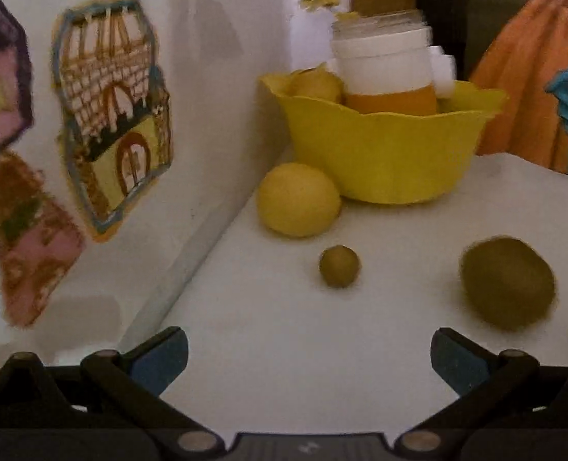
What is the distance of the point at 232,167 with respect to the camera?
29.0cm

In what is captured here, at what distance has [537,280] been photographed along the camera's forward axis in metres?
0.178

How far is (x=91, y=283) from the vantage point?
14.9cm

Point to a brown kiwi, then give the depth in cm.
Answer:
(507,283), 18.1 cm

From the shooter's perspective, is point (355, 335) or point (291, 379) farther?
point (355, 335)

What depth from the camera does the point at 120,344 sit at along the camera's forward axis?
0.171 m

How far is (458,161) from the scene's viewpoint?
0.945 feet

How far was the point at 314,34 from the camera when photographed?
367 mm

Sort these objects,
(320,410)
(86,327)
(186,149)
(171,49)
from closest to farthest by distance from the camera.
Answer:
(86,327), (320,410), (171,49), (186,149)

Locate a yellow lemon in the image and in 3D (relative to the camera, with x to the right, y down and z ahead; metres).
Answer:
[298, 199], at (0.010, -0.022, 0.267)

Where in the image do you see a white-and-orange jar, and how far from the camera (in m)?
(388, 73), 0.268 m

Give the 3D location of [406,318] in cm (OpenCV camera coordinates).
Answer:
(7.3, 5.3, 21.6)

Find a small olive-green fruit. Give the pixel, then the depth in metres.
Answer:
(340, 266), 0.235 metres

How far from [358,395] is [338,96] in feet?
0.789

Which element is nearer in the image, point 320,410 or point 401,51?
point 320,410

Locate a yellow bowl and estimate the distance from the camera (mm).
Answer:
(383, 155), 267 mm

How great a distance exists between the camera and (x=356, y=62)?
272 millimetres

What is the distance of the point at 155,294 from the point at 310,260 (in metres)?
0.113

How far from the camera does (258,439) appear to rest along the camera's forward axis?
0.060 metres

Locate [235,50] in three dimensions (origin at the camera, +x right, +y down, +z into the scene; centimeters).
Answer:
(-3.9, -13.9, 26.8)

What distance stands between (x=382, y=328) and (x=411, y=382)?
1.60 inches

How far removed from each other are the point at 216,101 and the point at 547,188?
0.353m
